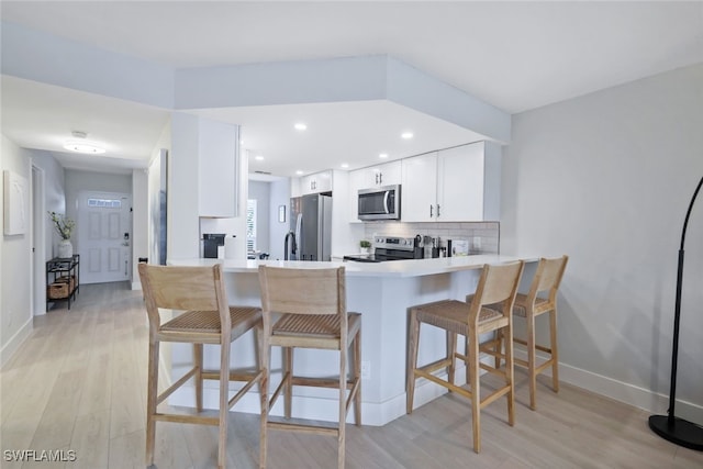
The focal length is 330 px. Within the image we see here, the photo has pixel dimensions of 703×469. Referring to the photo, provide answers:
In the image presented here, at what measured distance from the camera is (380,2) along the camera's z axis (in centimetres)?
155

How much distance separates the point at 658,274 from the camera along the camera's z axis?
7.40 feet

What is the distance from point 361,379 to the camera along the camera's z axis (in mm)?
2107

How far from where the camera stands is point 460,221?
3.19 metres

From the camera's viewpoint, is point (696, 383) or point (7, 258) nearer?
point (696, 383)

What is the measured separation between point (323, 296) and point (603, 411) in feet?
7.31

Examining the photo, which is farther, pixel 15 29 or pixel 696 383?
pixel 696 383

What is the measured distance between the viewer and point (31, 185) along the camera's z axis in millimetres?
3824

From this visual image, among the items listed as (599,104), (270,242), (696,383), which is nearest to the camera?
(696,383)

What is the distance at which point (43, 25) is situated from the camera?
175 centimetres

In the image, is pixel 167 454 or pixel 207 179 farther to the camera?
pixel 207 179

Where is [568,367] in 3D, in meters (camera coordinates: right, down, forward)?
(1.80, 1.10, 2.69)

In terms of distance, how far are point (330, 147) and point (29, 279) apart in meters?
3.85

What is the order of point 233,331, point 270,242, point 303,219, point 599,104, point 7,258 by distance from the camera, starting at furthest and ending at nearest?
1. point 270,242
2. point 303,219
3. point 7,258
4. point 599,104
5. point 233,331

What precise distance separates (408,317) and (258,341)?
1014mm

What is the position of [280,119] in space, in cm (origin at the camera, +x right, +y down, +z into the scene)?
(-52, -85, 239)

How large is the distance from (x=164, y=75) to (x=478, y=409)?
2853mm

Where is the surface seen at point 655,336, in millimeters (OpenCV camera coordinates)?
(2124, 714, 2273)

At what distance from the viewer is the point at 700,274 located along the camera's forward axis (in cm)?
210

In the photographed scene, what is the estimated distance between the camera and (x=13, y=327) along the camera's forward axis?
3.22 meters

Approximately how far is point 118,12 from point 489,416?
3176mm

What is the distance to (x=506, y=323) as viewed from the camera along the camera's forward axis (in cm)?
205

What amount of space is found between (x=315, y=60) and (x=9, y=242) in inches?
136
